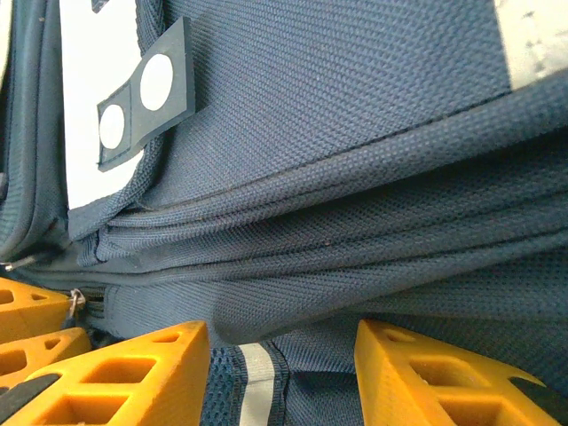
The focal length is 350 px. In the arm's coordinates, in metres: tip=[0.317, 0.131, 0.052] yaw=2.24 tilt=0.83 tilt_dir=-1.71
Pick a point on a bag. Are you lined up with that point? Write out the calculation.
Bag: pixel (364, 161)
Where the gripper would land, going straight down: (300, 331)
Error right in the picture ≈ 0.036 m
Error up in the picture ≈ 0.037 m
Picture right, in the arm's axes = (cos(yaw), sin(yaw)) = (cos(2.24), sin(2.24)) = (-0.620, 0.784)
Picture up, in the arm's axes = (-sin(yaw), cos(yaw)) = (-0.784, -0.620)
Move = error right × picture right + error up × picture up = 0.036 × (-0.620, 0.784) + 0.037 × (-0.784, -0.620) = (-0.051, 0.005) m
New position = tip + move = (0.317, 0.131) + (-0.051, 0.005) = (0.266, 0.136) m
Distance to move = √((-0.051)² + 0.005²) = 0.051 m
Lined up (within 0.02 m)? 0.051 ≥ 0.02, so no
